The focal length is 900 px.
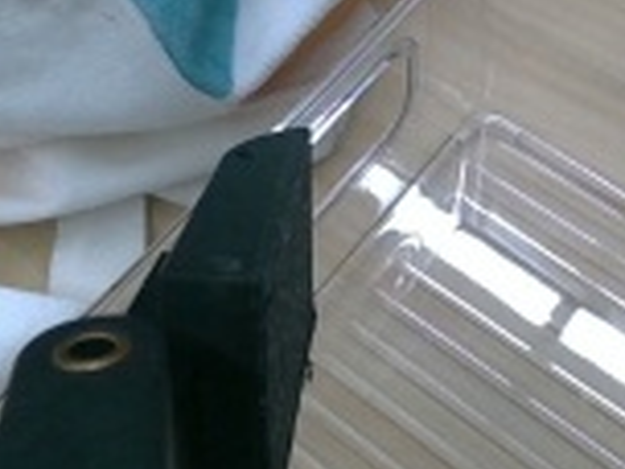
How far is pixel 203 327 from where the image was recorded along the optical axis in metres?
0.076

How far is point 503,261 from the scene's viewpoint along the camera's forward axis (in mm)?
223

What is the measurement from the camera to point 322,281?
0.224m

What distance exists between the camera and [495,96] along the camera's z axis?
0.246 meters

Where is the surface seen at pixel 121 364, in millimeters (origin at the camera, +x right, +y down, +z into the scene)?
(-14, 10, 72)

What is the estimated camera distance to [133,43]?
17.4 centimetres

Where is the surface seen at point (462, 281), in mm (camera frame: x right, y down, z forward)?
(38, 11, 222)

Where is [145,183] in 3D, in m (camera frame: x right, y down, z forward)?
(-0.039, -0.013, 0.217)

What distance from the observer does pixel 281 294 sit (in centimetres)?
8.2

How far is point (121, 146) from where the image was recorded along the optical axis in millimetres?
211

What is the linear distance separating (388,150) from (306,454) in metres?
0.082

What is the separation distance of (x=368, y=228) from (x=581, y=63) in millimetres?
81

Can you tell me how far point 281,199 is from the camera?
0.088 m

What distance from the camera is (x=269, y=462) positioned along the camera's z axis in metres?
0.080
